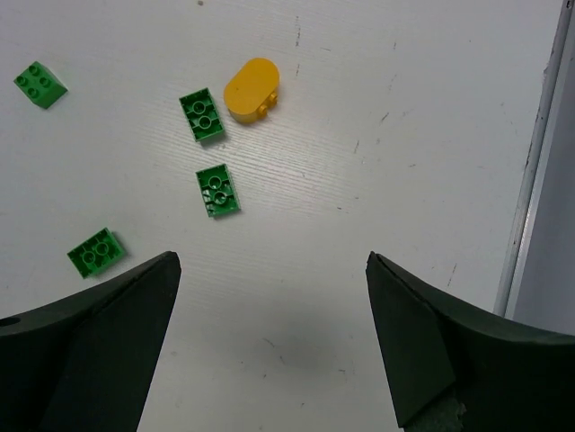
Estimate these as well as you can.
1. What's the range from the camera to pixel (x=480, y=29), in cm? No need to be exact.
Approximately 39cm
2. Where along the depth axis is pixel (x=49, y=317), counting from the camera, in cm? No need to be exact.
Approximately 8cm
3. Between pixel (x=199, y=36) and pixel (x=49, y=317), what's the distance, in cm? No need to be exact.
Approximately 37cm
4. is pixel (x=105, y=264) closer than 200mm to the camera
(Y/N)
N
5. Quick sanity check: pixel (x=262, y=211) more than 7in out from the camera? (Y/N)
Y
